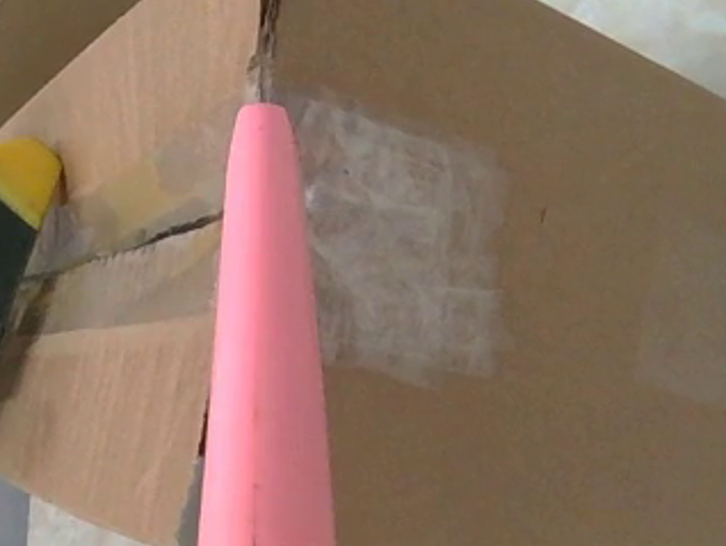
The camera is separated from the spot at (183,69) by 20.8 cm.
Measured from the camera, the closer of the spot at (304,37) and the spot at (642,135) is the spot at (304,37).
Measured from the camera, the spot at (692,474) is 24.2 cm away.
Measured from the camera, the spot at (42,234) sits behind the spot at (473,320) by 8.8 cm.
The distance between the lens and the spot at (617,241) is 23.1 cm.
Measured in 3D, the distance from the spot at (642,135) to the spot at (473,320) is 7.3 cm.
